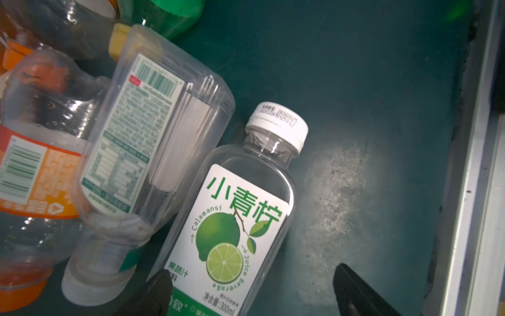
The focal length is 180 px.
1. If the left and right halves of the photo were swapped, would the green bottle at pixel (169,16) end up in the right half?
Yes.
2. If you covered the half of the photo that doesn't show the green bottle at pixel (169,16), which half would stay visible, left or right?
Left.
3. If paint floods the photo upward from the bottom, does the white cap at pixel (272,116) stay clear of it longer than the white-capped bottle at pixel (227,234)?
Yes.
